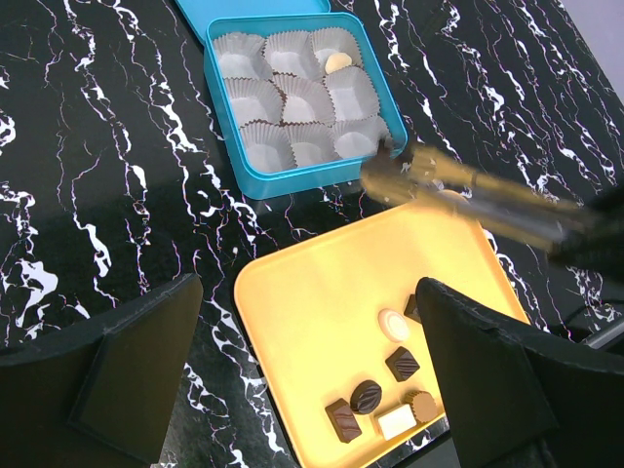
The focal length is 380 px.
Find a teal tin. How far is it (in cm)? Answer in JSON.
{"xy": [274, 21], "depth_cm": 41.9}
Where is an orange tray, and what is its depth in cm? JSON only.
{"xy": [310, 297], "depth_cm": 39.2}
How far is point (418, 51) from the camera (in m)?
0.535
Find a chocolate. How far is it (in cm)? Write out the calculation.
Position in the image: (367, 394)
Edges: (358, 413), (374, 382)
Size in pixels = sqrt((374 - 358)^2 + (413 - 382)^2) = 35 px
Actual size: about 3.2 cm
Distance from the camera = focal length * actual size / size in pixels = 380 * 3.2 / 35 = 34.7 cm
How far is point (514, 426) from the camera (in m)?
0.081
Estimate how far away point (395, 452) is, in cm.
37.6
